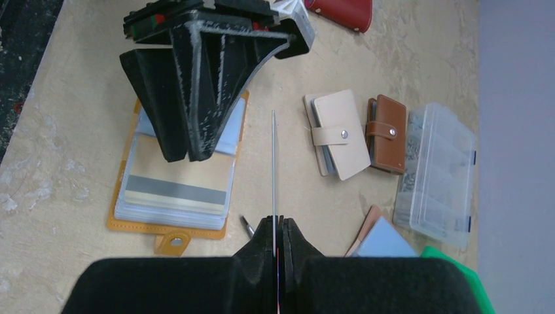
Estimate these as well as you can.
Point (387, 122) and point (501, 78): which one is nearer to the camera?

point (387, 122)

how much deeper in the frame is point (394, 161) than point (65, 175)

17.9 cm

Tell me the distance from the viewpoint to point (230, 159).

28.1 cm

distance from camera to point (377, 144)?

38.9 cm

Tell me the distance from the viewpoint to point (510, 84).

58.0 cm

